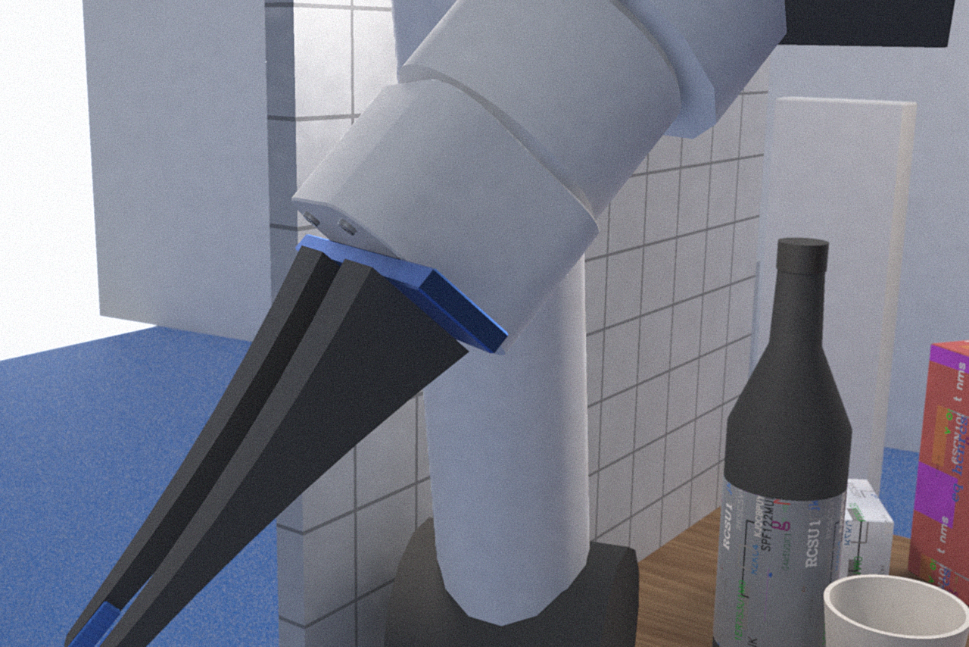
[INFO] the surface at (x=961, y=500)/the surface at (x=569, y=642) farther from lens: The surface at (x=961, y=500)
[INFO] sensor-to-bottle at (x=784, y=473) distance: 724 millimetres
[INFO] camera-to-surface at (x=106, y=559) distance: 3091 millimetres
